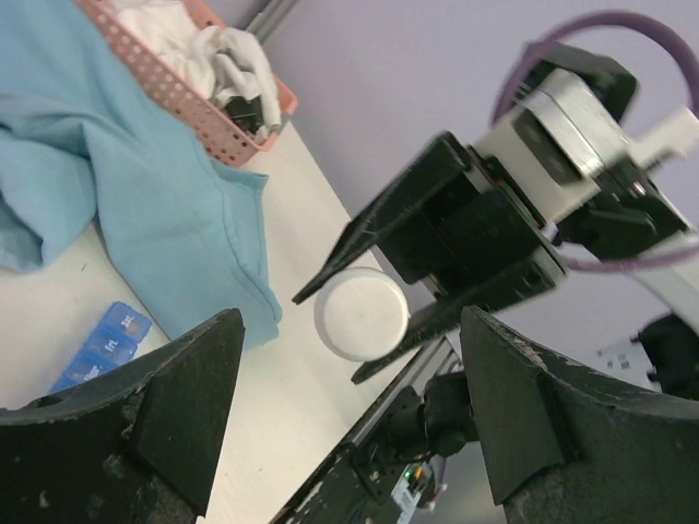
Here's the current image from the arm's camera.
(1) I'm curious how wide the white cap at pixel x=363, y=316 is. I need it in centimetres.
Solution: About 4.6 cm.
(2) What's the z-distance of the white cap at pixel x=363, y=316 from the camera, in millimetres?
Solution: About 205 mm.
